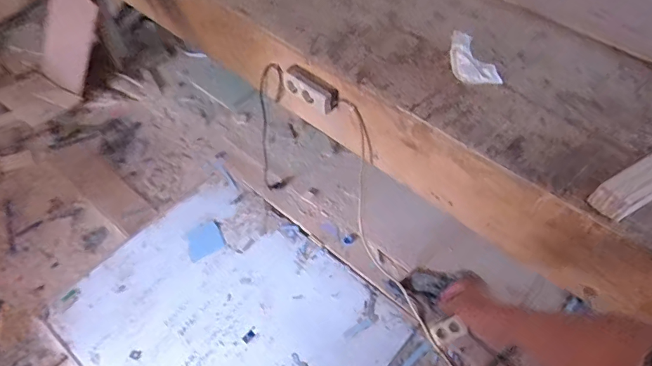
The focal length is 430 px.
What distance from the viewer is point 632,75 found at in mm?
887

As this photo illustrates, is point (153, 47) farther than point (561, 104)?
Yes

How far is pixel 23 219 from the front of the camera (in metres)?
1.601

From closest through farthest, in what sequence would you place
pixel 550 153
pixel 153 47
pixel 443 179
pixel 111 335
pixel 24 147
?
pixel 550 153, pixel 443 179, pixel 111 335, pixel 24 147, pixel 153 47

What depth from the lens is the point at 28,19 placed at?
215.9 centimetres

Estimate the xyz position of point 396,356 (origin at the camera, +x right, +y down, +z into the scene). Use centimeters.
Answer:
(22.0, 54.0, 135.0)

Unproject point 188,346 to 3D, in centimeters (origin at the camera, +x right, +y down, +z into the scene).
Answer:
(-43.1, 51.4, 136.2)

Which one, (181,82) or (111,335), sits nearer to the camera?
(111,335)

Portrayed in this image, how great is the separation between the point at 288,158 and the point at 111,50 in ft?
3.189

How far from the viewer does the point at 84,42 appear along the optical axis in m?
1.815

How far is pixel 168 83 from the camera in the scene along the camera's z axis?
1.981 meters

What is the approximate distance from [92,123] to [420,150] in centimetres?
151.5

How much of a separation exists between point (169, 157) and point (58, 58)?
26.04 inches

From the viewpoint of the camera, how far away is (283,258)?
60.40 inches

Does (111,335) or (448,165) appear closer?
(448,165)

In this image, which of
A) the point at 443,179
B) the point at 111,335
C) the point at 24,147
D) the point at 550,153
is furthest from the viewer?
the point at 24,147

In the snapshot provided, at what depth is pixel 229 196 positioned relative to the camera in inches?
65.93

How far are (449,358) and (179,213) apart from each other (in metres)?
1.067

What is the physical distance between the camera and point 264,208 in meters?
1.639

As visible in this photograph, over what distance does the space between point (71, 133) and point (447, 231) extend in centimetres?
155.5

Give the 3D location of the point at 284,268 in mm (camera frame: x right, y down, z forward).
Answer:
(-145, 300, 1512)

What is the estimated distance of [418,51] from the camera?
0.968m

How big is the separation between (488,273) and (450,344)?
287 mm
